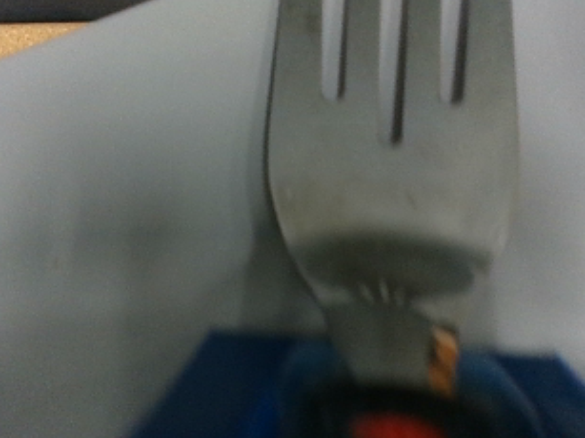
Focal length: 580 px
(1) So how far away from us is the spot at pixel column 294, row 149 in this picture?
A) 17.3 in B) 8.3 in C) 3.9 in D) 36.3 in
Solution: C
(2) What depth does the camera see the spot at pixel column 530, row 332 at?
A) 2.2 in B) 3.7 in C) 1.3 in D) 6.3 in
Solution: B
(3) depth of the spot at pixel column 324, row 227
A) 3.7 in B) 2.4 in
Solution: A
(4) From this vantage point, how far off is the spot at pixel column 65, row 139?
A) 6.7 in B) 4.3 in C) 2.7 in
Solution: B
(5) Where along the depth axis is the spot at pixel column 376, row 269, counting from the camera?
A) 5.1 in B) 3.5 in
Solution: B
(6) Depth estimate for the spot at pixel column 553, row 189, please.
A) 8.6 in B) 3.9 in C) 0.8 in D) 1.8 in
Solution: B
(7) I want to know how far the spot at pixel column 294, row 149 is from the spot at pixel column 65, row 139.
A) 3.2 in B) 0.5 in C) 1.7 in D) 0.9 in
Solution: C
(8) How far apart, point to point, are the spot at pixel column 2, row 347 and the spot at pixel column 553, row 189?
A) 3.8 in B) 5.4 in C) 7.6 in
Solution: A
